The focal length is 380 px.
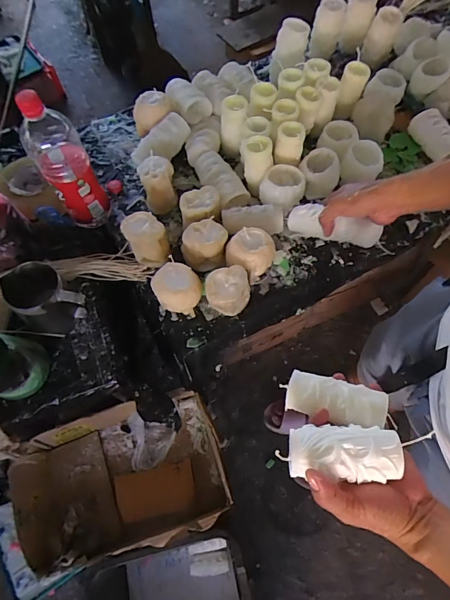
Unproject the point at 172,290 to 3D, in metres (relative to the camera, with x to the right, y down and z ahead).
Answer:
(-0.081, -0.015, 0.590)

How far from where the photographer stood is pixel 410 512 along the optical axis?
0.368m

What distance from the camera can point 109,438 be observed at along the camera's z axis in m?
1.118

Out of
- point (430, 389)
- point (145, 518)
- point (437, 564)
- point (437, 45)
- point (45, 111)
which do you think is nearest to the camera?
point (437, 564)

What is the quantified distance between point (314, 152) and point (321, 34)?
1.180 ft

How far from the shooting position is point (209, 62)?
2303 mm

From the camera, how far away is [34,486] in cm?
103.4

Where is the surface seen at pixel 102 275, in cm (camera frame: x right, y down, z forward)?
(-22.3, -4.4, 69.1)

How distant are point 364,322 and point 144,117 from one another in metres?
1.035

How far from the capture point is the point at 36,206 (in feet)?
2.349

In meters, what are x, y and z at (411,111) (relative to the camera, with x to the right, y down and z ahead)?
(0.401, -0.406, 0.814)

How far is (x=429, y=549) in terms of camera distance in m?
0.352

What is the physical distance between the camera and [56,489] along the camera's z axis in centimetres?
104.1

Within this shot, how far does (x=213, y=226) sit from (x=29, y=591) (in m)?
1.146

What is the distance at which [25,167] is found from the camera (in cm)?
78.6

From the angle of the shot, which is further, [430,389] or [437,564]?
[430,389]

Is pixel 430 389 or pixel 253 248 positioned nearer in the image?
pixel 430 389

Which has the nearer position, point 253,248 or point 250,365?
point 253,248

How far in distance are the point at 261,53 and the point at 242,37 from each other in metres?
0.134

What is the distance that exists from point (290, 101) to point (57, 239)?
524 mm

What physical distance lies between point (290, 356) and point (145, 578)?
811 mm

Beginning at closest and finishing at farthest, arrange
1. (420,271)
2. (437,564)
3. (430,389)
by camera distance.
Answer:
(437,564), (430,389), (420,271)

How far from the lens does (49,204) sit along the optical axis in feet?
2.407
